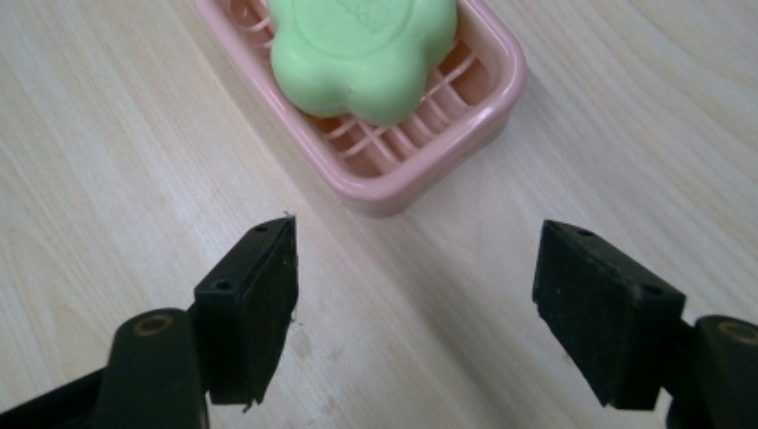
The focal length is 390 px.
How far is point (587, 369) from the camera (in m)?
0.079
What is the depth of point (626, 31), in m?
0.166
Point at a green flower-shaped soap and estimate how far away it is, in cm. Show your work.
Position in the image: (358, 49)
Endpoints: (272, 62), (438, 62)
Apparent size = 438 - 272 = 166 px
Real size ≈ 5.6 cm
Distance = focal length * real size / apparent size = 390 * 5.6 / 166 = 13.2 cm
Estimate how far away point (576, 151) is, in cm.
16.3
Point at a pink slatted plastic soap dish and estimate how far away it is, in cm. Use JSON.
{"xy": [379, 163], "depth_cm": 15.7}
